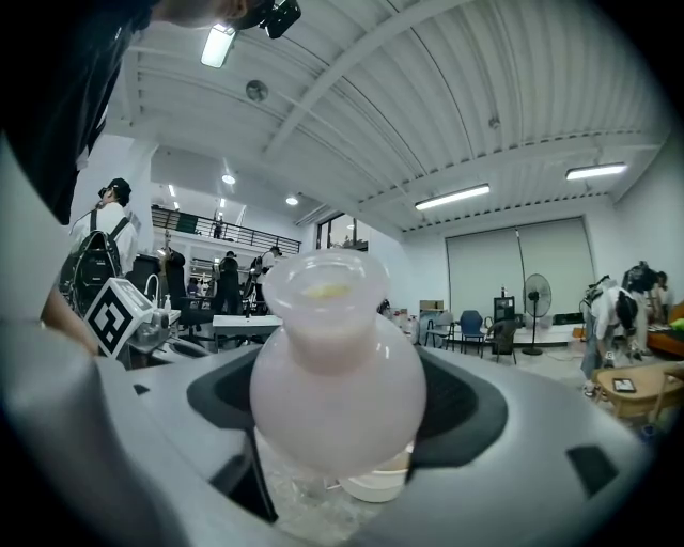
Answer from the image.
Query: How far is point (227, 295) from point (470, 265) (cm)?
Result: 455 centimetres
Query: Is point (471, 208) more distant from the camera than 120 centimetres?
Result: yes
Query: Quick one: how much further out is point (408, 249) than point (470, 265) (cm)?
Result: 109 centimetres
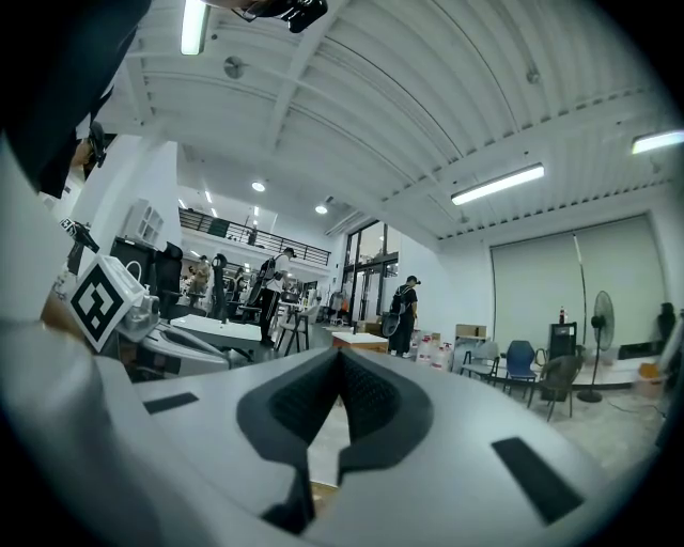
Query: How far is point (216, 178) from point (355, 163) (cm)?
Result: 700 centimetres
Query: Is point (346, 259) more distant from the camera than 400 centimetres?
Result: yes
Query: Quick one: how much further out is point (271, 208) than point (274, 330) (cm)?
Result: 467 centimetres
